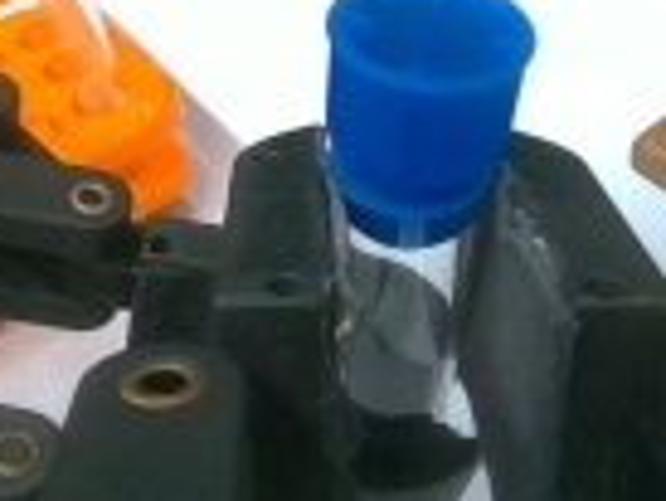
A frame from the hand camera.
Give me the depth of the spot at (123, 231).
The depth is 12.7cm.
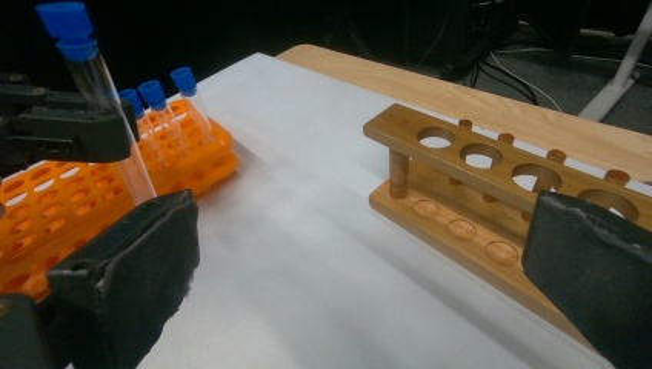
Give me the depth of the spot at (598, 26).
The depth is 166.1cm.
